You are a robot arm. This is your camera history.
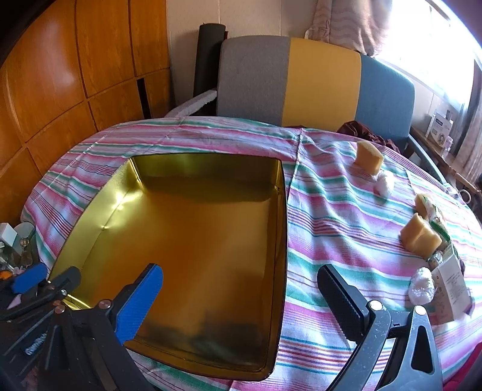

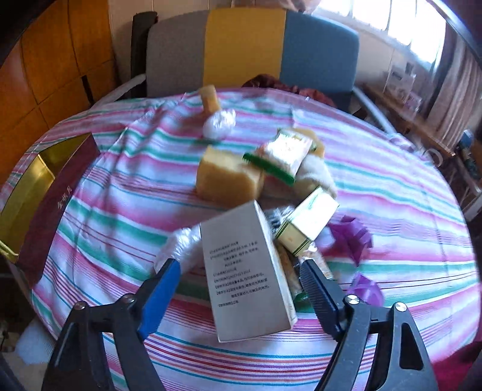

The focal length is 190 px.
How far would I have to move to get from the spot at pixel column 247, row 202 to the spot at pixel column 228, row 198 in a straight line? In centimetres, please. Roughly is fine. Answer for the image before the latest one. 3 centimetres
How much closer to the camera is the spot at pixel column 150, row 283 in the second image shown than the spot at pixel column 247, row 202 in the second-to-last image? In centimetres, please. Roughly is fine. 19 centimetres
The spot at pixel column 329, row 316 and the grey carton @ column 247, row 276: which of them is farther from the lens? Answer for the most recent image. the grey carton @ column 247, row 276
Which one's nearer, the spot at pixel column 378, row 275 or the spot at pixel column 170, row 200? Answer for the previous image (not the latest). the spot at pixel column 378, row 275
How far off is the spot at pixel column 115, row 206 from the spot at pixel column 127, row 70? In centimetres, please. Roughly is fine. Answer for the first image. 98 centimetres
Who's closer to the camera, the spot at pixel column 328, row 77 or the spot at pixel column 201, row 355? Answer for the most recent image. the spot at pixel column 201, row 355
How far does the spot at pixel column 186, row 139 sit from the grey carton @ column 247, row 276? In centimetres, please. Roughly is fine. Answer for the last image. 26 centimetres
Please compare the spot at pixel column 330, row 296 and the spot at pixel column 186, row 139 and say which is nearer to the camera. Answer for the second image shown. the spot at pixel column 330, row 296
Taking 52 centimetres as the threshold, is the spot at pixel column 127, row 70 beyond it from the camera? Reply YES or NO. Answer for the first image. YES
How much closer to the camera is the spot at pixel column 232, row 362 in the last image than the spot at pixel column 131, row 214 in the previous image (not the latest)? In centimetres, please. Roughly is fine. 14 centimetres
